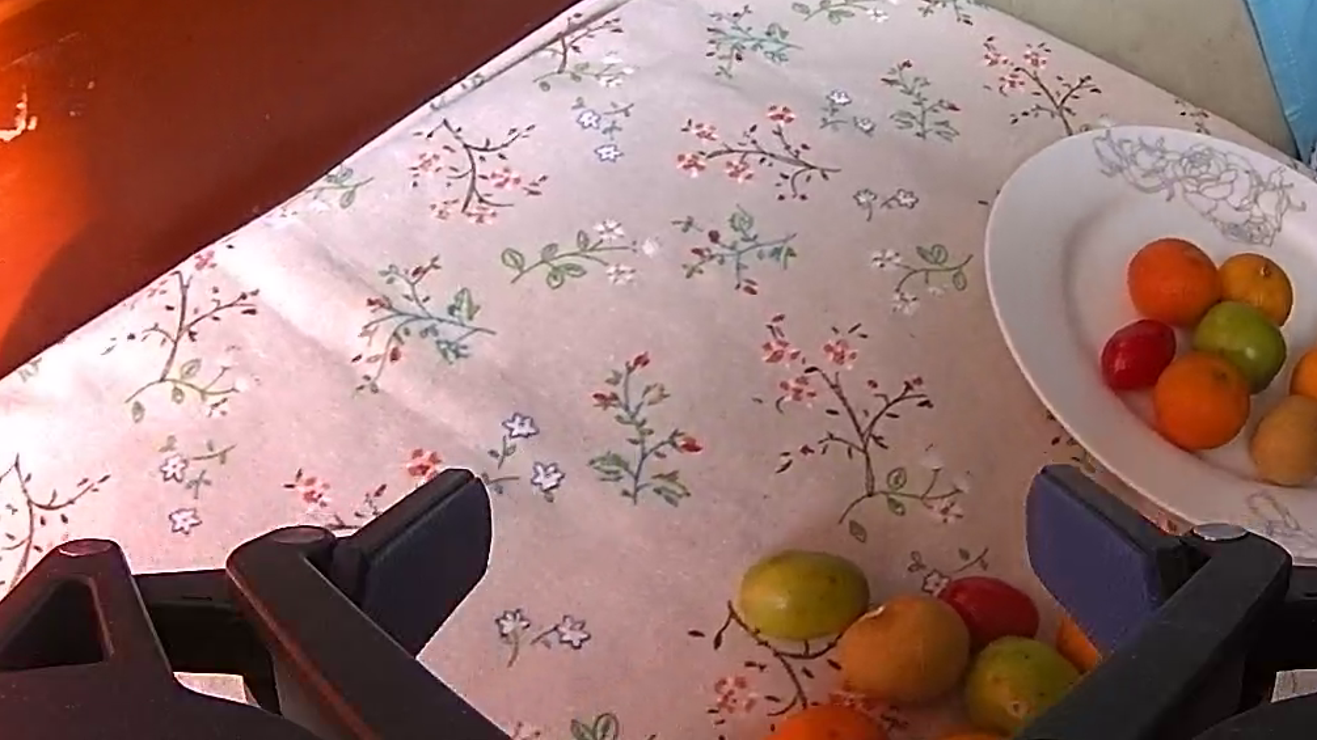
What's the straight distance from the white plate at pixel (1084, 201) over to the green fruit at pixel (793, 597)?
Estimated: 20.5cm.
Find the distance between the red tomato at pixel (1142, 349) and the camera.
It's roughly 29.1cm from the lens.
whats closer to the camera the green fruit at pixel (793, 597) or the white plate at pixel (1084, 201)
The green fruit is closer.
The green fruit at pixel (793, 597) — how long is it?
About 3.2cm, I think.
